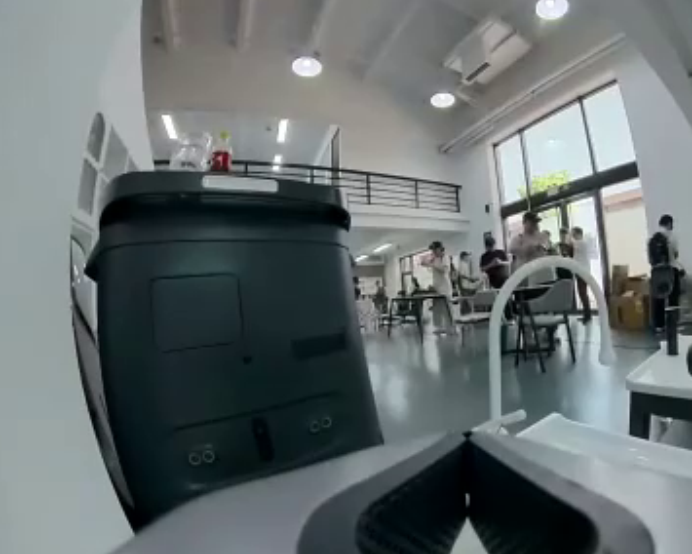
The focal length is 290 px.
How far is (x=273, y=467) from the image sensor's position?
1.744ft

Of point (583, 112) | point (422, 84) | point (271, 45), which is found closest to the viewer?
point (583, 112)

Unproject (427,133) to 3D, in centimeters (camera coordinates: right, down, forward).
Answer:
(163.1, -322.6, 606.6)

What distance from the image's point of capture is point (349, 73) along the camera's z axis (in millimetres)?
5342

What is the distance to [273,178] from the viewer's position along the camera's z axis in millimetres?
547

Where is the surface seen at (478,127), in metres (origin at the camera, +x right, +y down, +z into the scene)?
(2.452, -3.093, 5.173)

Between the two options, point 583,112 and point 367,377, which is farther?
point 583,112

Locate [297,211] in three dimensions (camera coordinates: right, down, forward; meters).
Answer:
(-0.101, -0.131, 0.620)

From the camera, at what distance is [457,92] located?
16.880 feet

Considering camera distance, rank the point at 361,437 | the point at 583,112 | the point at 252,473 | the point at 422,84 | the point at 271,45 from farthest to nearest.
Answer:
the point at 422,84, the point at 271,45, the point at 583,112, the point at 361,437, the point at 252,473

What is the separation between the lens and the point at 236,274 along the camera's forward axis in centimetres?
56.5

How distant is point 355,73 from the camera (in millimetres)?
5306

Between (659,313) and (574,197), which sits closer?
(659,313)

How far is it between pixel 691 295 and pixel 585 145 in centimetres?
309.5

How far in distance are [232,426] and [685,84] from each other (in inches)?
137.05

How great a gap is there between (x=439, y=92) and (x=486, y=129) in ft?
3.99

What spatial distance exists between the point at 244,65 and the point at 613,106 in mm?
6272

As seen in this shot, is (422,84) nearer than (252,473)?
No

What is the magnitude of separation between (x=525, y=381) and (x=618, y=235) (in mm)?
3482

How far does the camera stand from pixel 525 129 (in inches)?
189.22

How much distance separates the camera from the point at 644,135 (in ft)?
8.30

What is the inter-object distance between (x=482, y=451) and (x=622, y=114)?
5706mm

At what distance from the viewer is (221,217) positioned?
22.08 inches
